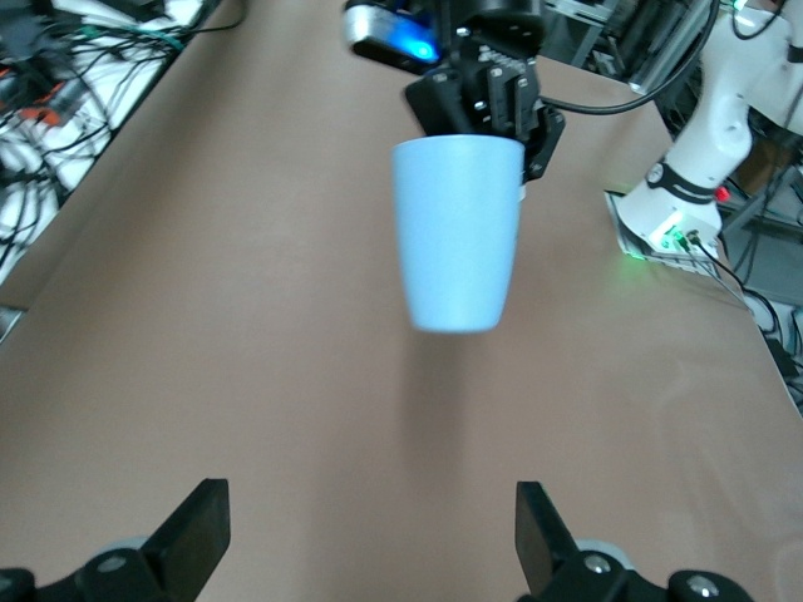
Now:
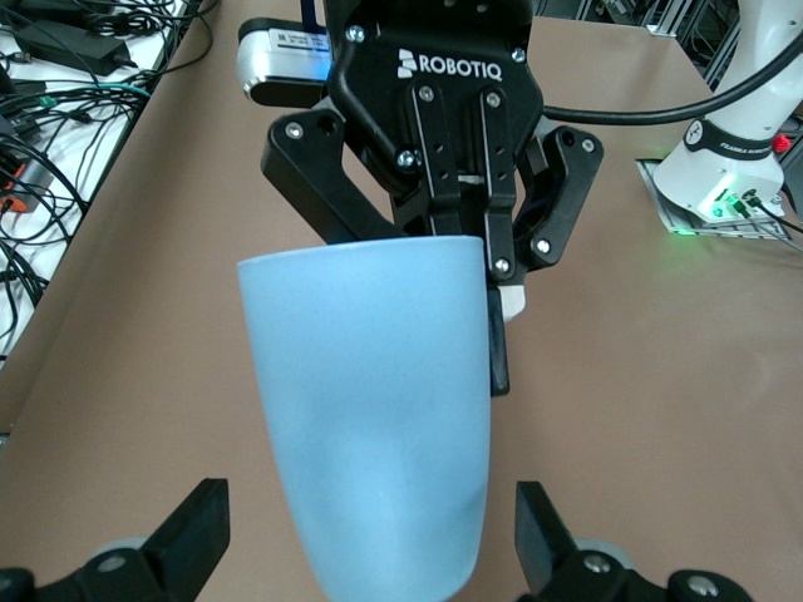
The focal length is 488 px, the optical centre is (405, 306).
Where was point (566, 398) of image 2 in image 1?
[518, 367]
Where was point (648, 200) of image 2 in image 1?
[610, 225]
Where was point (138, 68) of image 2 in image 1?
[175, 22]
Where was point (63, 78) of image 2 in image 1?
[104, 15]
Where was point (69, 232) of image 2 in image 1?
[96, 151]
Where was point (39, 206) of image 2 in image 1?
[69, 123]
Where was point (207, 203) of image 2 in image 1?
[227, 152]
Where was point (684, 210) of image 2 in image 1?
[638, 238]
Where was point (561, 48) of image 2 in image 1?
[556, 86]
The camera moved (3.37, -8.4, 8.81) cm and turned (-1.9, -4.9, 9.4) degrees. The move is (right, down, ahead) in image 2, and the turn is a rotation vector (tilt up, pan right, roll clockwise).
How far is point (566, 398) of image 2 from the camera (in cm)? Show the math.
In image 1: (518, 367)
Lens distortion: small
Corrected for the turn = (518, 367) rotated by (1.9, 4.9, -9.4) degrees = (570, 329)
Disparity in y = 329 − 398 = -69 px
Pixels from centre = 329 − 306 = 23 px
Depth = (focal length × move down − pixels from centre × move ahead) / disparity = (488 × (-8.4) − 23 × 8.81) / (-69) = (-4099.2 − 202.63) / (-69) = -4301.83 / (-69) = 62.3 cm
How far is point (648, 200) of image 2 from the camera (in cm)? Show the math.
In image 1: (610, 225)
Lens distortion: small
Corrected for the turn = (610, 225) rotated by (1.9, 4.9, -9.4) degrees = (644, 167)
Disparity in y = 167 − 200 = -33 px
Pixels from centre = 167 − 306 = -139 px
Depth = (focal length × move down − pixels from centre × move ahead) / disparity = (488 × (-8.4) − (-139) × 8.81) / (-33) = (-4099.2 − (-1224.59)) / (-33) = -2874.61 / (-33) = 87.1 cm
